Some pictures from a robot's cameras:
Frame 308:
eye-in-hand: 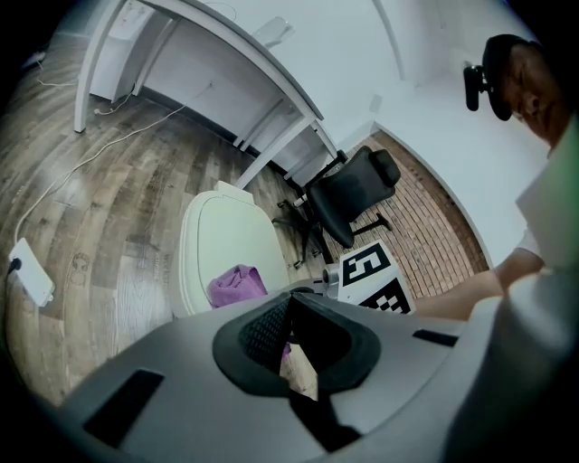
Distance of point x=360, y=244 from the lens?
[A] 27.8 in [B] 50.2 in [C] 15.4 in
B
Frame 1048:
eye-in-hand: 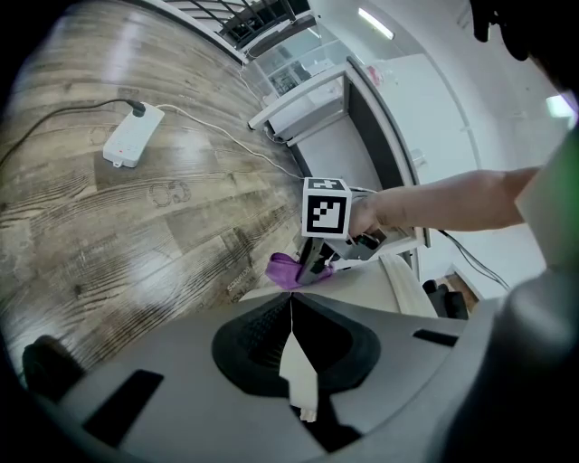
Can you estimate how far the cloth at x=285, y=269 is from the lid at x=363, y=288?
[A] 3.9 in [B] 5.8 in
B
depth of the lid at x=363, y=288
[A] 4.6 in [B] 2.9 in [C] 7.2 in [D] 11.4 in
C
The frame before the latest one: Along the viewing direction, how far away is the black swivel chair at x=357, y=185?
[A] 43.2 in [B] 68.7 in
A
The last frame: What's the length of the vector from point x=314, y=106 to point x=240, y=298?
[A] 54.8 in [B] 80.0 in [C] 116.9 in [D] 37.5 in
A
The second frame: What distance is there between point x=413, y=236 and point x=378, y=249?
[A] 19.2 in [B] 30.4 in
B
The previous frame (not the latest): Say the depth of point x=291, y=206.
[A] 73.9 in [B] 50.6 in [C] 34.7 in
B
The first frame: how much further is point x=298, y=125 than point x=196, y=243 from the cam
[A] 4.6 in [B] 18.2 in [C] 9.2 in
B
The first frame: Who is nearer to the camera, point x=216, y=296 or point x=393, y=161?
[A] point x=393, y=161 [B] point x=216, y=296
B
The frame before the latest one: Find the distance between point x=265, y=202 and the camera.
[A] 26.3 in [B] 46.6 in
B
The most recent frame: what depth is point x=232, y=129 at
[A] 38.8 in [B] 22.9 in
B
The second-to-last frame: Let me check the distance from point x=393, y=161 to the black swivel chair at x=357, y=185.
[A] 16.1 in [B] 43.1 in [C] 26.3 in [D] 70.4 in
A
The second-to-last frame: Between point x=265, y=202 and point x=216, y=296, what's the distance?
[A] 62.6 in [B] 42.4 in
B
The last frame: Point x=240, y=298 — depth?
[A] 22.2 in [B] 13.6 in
B
